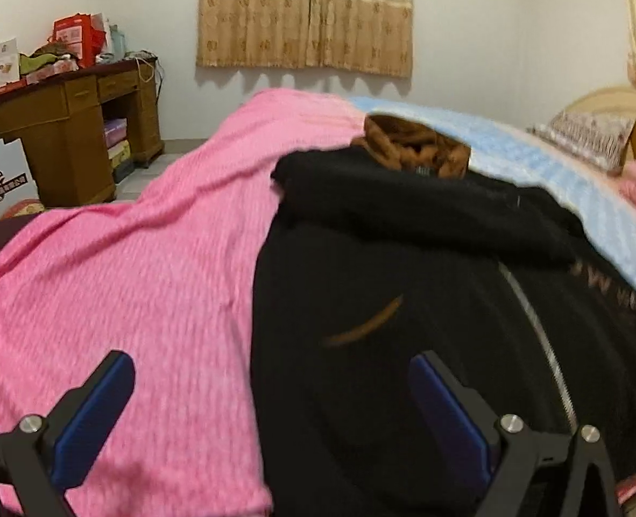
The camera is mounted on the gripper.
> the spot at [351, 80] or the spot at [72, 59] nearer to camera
the spot at [72, 59]
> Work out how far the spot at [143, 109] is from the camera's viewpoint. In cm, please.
173.9 cm
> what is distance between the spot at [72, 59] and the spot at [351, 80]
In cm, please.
173.2 cm
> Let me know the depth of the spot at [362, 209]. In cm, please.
30.8 cm
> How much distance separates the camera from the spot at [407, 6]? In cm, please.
167.7 cm
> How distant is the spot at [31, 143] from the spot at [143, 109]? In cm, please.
85.5 cm
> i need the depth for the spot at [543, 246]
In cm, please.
30.6 cm
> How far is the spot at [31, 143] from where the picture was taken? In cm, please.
102.6 cm
